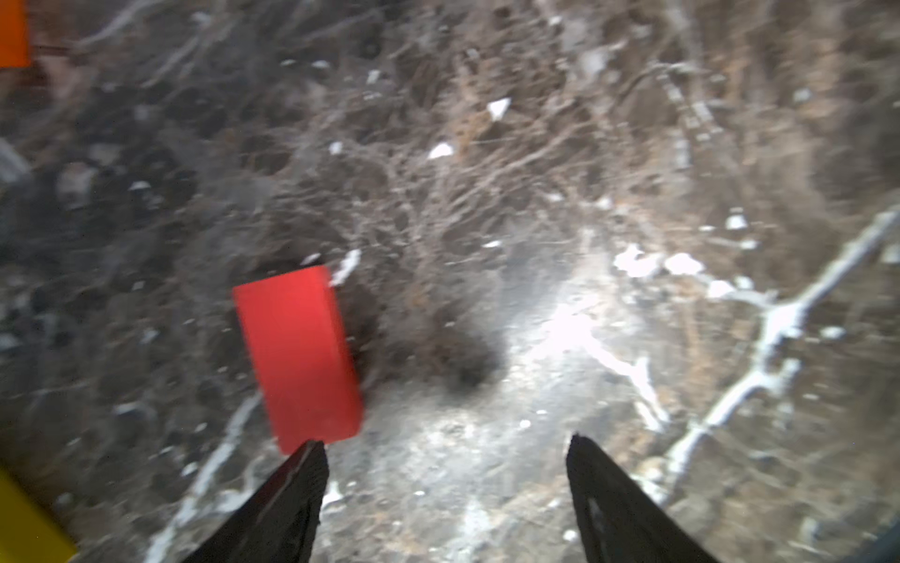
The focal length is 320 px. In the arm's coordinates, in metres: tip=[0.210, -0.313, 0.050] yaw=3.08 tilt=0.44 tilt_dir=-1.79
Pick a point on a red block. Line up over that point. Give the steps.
Red block: pixel (288, 313)
Where the gripper would land: (435, 398)
Error right in the picture ≈ -0.052 m
Error up in the picture ≈ 0.037 m
Picture right, in the arm's axes = (cos(yaw), sin(yaw)) = (cos(3.08), sin(3.08)) = (-0.998, 0.062)
Picture up, in the arm's axes = (-sin(yaw), cos(yaw)) = (-0.062, -0.998)
Move = error right · picture right + error up · picture up = -0.052 · (-0.998, 0.062) + 0.037 · (-0.062, -0.998) = (0.050, -0.040) m
Goal = tip + move = (0.210, -0.313) + (0.050, -0.040) = (0.260, -0.353) m
Distance to move = √(0.050² + (-0.040)²) = 0.064 m
Already lined up (within 0.02 m)? 0.064 ≥ 0.02, so no
